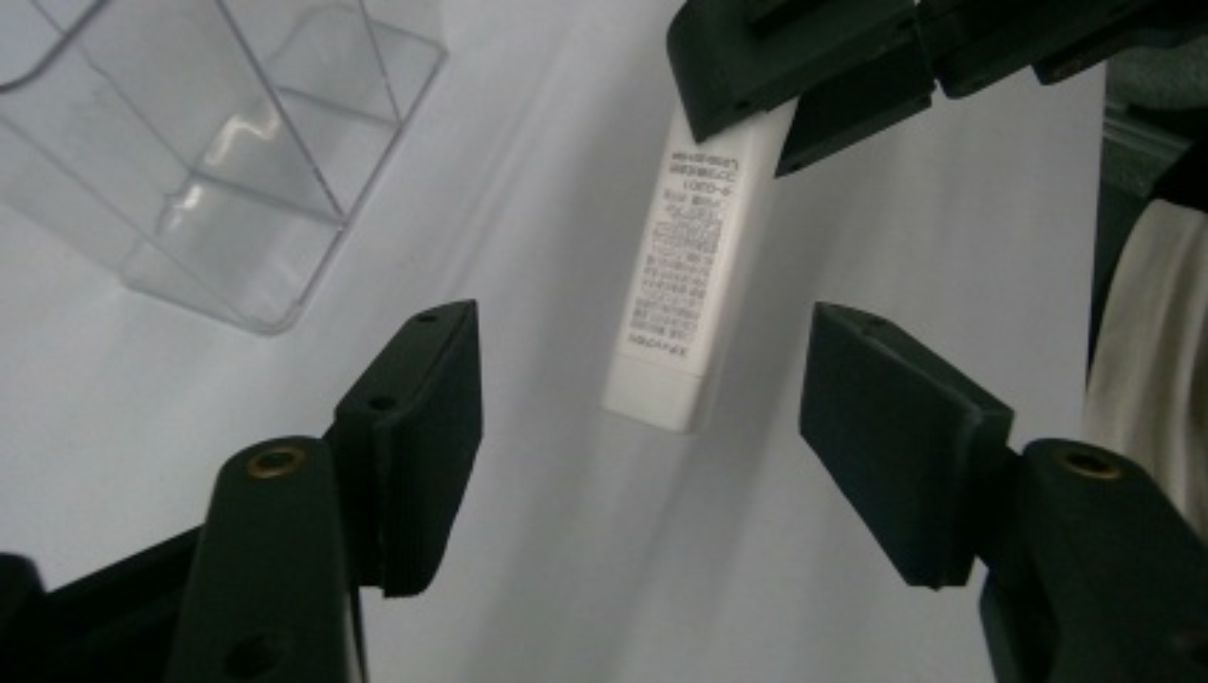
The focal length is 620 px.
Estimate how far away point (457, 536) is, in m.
0.17
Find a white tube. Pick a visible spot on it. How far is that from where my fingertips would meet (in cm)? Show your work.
Where the fingertips would meet: pixel (659, 352), depth ≈ 11.2 cm
White tube: pixel (710, 206), depth ≈ 11.6 cm
Ahead = object depth - fingertip depth = 11.6 - 11.2 = 0.4 cm
Right of the fingertips ≈ 1.0 cm
Down from the fingertips ≈ -2.7 cm
Total distance = √(ahead² + right² + down²) = √(0.4² + 1.0² + (-2.7)²) = 2.9 cm
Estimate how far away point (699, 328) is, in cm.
11.6
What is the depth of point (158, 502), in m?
0.17
